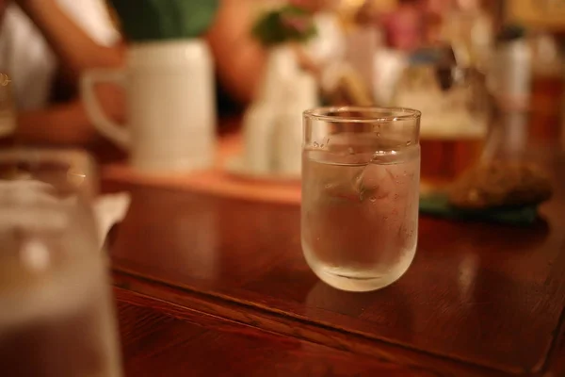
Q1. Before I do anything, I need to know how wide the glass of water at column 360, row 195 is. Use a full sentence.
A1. The true width of the glass of water at column 360, row 195 is 6.4 cm.

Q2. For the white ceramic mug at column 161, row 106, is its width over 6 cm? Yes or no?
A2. Yes.

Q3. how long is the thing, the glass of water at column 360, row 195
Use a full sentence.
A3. Lengthwise, the glass of water at column 360, row 195 comes in at around 10.0 cm.

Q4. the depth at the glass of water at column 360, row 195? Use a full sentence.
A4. Along the camera's viewing axis, the glass of water at column 360, row 195 is 46.4 cm out.

